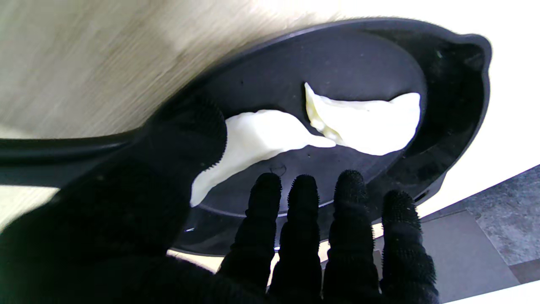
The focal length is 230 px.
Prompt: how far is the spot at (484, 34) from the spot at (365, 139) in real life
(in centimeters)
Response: 8.8 centimeters

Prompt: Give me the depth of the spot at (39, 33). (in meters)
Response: 0.083 meters

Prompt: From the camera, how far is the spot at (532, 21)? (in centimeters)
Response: 13.2 centimeters

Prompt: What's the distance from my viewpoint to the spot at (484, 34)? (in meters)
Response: 0.131 meters

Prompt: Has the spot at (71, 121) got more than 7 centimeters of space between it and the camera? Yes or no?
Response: yes

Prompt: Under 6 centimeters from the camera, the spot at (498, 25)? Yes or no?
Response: no

